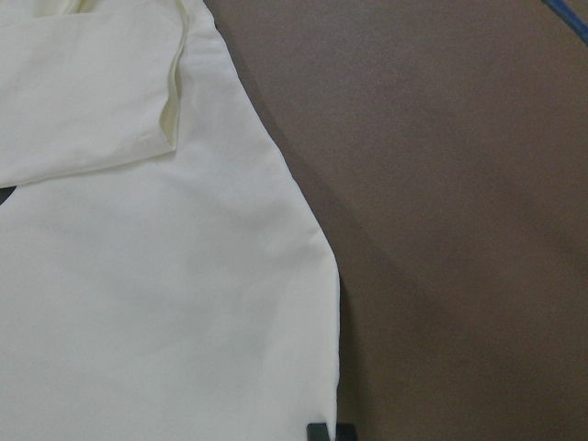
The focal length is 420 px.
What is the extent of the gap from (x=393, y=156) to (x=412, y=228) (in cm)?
4.0

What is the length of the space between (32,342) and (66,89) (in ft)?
0.562

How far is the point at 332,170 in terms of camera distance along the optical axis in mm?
236

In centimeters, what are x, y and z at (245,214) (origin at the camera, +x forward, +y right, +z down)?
(24.1, -2.8, -0.3)

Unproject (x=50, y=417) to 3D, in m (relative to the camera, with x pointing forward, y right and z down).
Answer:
(0.247, -0.143, 0.116)

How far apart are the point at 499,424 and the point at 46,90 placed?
34.6 centimetres

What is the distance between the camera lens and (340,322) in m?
0.216

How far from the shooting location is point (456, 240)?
0.688ft

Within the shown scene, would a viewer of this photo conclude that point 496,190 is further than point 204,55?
No

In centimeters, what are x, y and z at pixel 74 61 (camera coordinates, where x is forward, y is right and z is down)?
(30.3, -15.7, -11.3)

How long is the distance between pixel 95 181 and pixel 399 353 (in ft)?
0.700

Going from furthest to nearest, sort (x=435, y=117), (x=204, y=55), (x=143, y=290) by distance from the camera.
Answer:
(x=204, y=55), (x=143, y=290), (x=435, y=117)

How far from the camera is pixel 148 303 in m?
0.247

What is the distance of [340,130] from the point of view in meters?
0.240

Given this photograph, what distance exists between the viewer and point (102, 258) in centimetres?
26.2

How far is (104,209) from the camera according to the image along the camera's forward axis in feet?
0.884

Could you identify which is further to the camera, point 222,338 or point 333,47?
point 333,47

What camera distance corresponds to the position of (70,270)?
0.875 ft

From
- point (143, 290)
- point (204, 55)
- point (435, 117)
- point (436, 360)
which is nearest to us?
point (436, 360)

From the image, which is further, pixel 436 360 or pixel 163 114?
pixel 163 114

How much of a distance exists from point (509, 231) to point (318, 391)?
4.62 inches

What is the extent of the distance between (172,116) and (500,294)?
0.210 m

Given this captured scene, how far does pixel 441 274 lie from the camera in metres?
0.208
